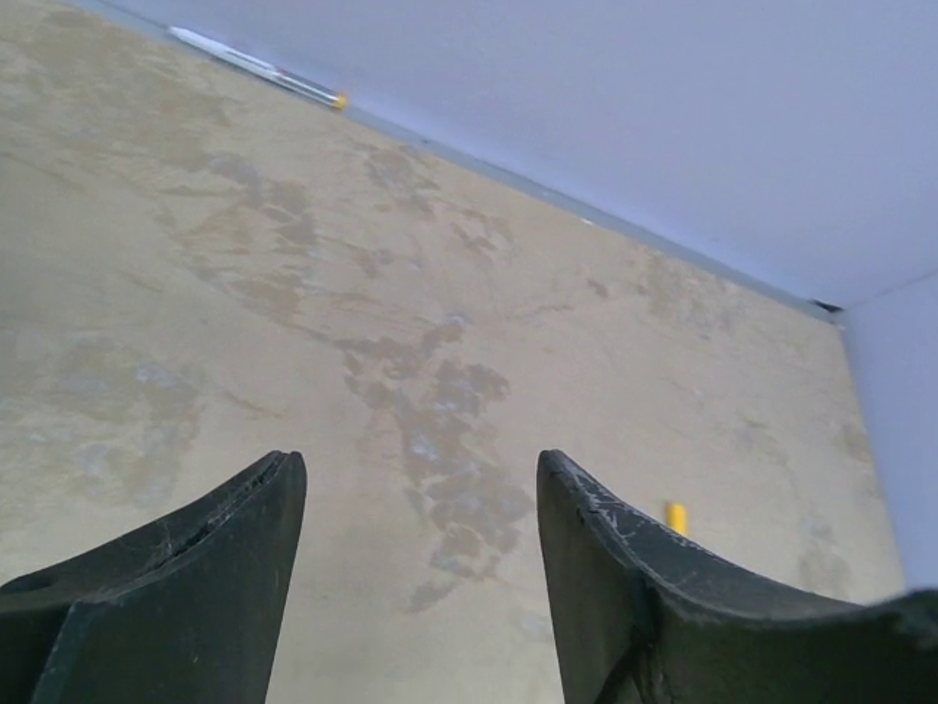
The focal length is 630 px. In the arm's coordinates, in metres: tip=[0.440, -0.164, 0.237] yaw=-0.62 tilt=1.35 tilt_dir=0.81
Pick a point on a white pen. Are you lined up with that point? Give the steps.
White pen: pixel (302, 87)
Going straight down, the gripper lands at: (206, 573)
Offset right in the image ≈ 0.007 m
Offset up in the image ≈ 0.339 m
Image right, in the arm's axes = (cos(yaw), sin(yaw)) = (cos(-0.62), sin(-0.62)) = (0.814, -0.581)
Image up, in the arm's axes = (-sin(yaw), cos(yaw)) = (0.581, 0.814)
Move = offset right * image right + offset up * image up = 0.007 * (0.814, -0.581) + 0.339 * (0.581, 0.814) = (0.203, 0.272) m
Target = tip + move = (0.440, -0.164) + (0.203, 0.272) = (0.643, 0.108) m
Length of the move = sqrt(0.203^2 + 0.272^2) = 0.339 m
Lined up (within 0.02 m)? 0.339 >= 0.02, so no
